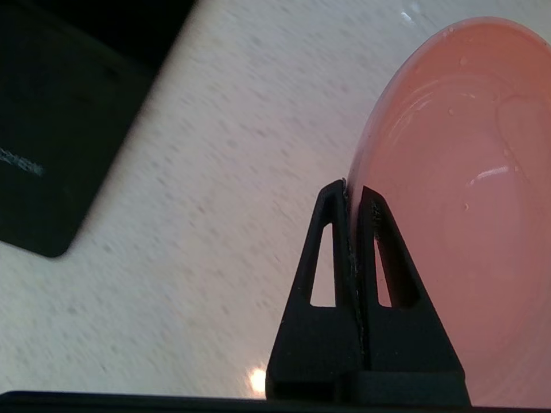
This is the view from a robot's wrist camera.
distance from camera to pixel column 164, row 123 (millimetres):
222
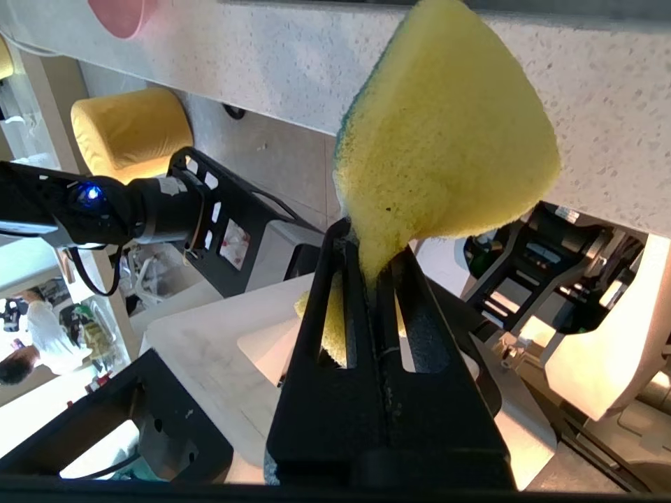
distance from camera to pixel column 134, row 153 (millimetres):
2110
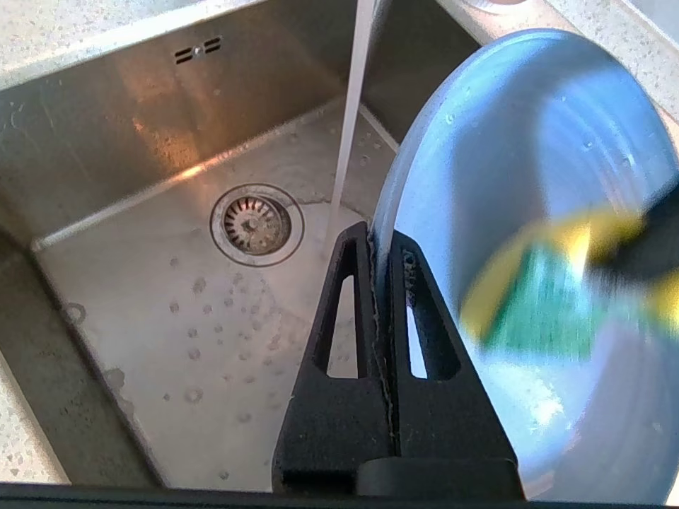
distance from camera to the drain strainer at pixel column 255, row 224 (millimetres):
585
